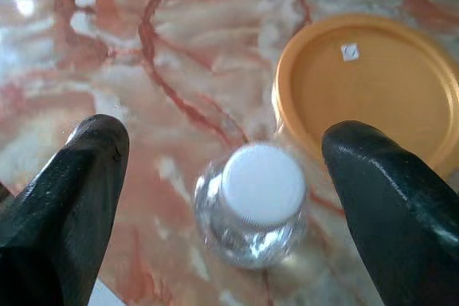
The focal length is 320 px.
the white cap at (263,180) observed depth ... 10 centimetres
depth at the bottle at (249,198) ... 10 centimetres
